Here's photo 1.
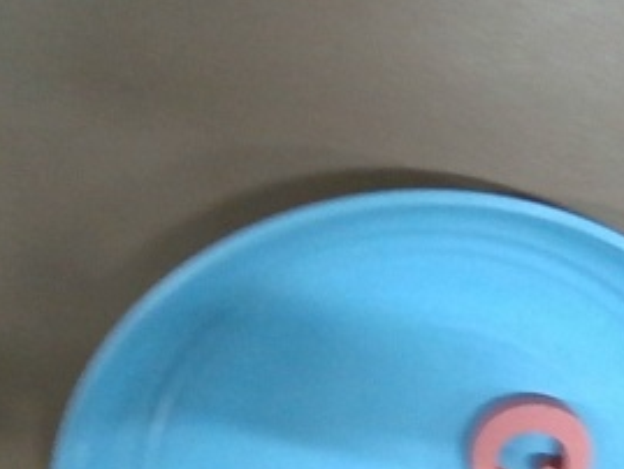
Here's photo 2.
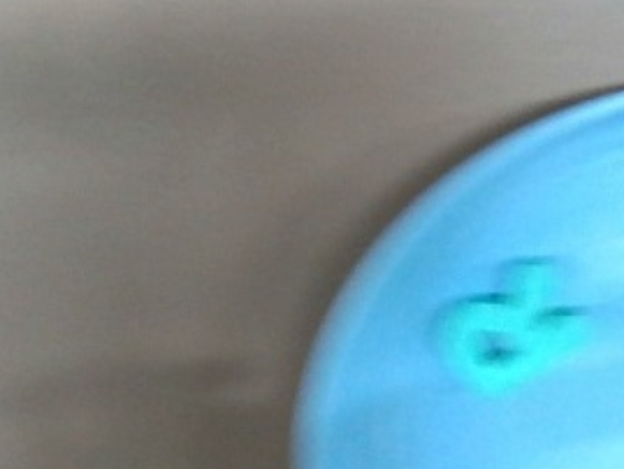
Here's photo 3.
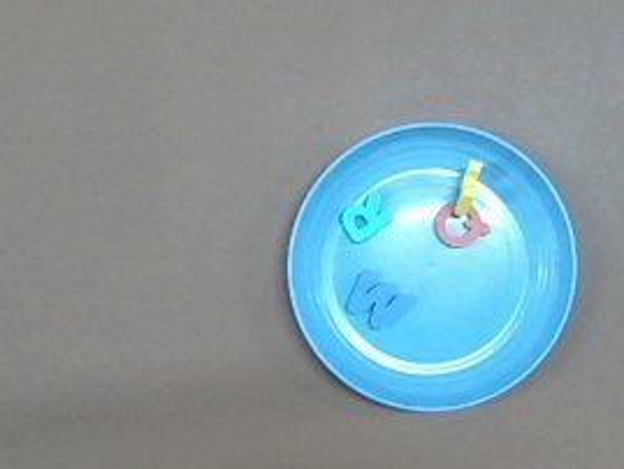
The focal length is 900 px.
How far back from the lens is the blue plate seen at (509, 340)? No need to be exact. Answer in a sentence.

The range from the camera to the blue plate seen at (509, 340) is 24 in.

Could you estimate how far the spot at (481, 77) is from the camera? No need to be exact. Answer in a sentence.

From where the picture was taken, the spot at (481, 77) is about 25 in away.

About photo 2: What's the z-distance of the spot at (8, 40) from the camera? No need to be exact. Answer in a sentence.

Looking through the camera, the spot at (8, 40) is about 9 in away.

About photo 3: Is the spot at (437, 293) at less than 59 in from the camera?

yes

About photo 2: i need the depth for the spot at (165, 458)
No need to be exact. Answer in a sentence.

The spot at (165, 458) is at a depth of 10 in.

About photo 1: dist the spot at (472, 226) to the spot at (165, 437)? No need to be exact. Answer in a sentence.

Measured point to point, the spot at (472, 226) and the spot at (165, 437) are 4 in apart.

